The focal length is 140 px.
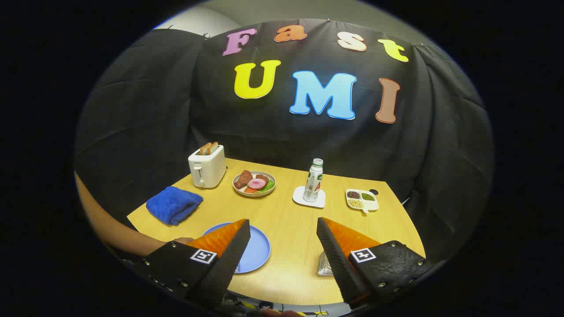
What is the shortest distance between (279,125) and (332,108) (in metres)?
0.333

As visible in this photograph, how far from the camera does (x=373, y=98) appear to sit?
612mm

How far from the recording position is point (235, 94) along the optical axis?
820mm

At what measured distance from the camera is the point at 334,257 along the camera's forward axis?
0.081 meters

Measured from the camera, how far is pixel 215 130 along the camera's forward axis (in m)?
0.974

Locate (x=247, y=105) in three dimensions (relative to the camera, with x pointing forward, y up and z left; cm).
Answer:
(83.2, 43.3, 24.3)

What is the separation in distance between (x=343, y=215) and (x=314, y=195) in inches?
6.18

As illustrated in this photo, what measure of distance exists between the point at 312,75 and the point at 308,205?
0.770 m

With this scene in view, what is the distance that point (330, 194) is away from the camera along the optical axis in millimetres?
645

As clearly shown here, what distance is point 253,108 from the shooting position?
2.728ft

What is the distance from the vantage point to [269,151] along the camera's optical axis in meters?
0.920

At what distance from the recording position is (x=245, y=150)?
969 millimetres

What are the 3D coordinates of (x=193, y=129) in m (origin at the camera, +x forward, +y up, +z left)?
(1.038, 0.346, 0.794)

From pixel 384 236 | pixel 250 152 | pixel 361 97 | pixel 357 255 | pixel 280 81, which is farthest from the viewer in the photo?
pixel 250 152

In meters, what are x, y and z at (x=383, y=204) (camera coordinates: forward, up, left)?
(0.551, -0.223, -0.470)

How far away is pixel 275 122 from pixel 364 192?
0.673 metres

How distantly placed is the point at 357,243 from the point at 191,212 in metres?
0.558

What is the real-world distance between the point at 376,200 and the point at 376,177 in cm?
29.0

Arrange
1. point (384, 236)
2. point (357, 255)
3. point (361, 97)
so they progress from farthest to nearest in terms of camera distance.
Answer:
point (361, 97) > point (384, 236) > point (357, 255)

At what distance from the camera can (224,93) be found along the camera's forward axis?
32.94 inches

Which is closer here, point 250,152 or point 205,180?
point 205,180

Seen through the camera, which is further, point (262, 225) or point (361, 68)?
point (361, 68)

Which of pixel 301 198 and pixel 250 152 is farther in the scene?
pixel 250 152
